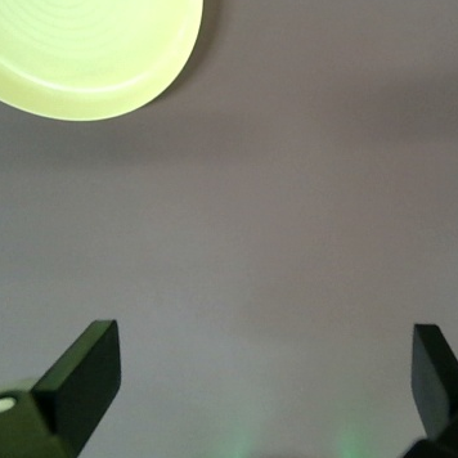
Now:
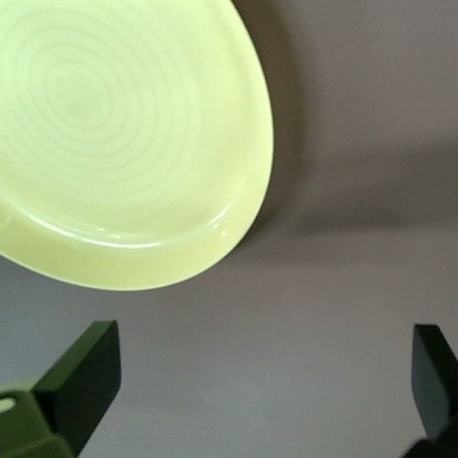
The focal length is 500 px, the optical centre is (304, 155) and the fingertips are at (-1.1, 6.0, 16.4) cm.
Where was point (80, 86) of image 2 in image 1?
out of view
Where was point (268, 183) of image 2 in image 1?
[193, 46]
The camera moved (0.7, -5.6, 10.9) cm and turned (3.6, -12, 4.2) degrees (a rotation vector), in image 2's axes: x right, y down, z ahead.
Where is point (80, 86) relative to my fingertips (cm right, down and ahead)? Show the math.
Same point in image 1: out of view, so can't triangulate
Depth by eye ≈ 20.0 cm
Right of the camera = (x - centre x) × depth / focal length = (80 - 304) × 20.0 / 500 = -9.0 cm
Down from the camera = (y - centre y) × depth / focal length = (86 - 155) × 20.0 / 500 = -2.8 cm
Offset = (right, down, depth) - fingertips = (-9.0, -2.8, 20.0) - (-1.1, 6.0, 16.4) = (-7.9, -8.8, 3.6) cm
Is that point where the fingertips would close? no
